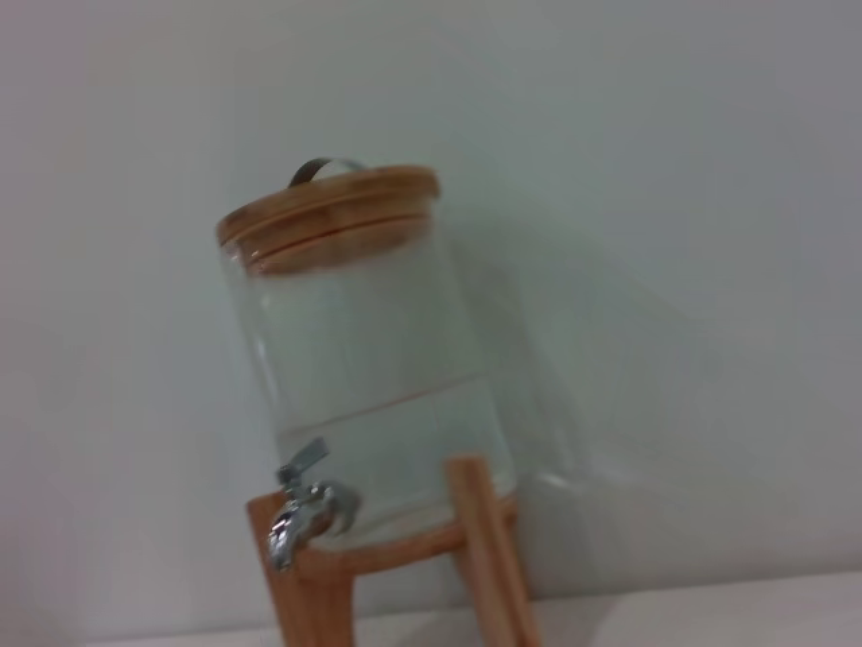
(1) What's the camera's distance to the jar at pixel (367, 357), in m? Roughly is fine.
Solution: Approx. 0.49m
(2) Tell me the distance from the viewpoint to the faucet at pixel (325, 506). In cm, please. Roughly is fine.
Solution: Approx. 48cm
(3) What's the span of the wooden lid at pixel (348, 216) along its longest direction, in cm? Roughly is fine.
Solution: Approx. 14cm
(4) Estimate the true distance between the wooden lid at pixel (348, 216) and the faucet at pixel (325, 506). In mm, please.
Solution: Approx. 173mm
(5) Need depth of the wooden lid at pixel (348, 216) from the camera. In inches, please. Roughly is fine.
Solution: Approx. 19in
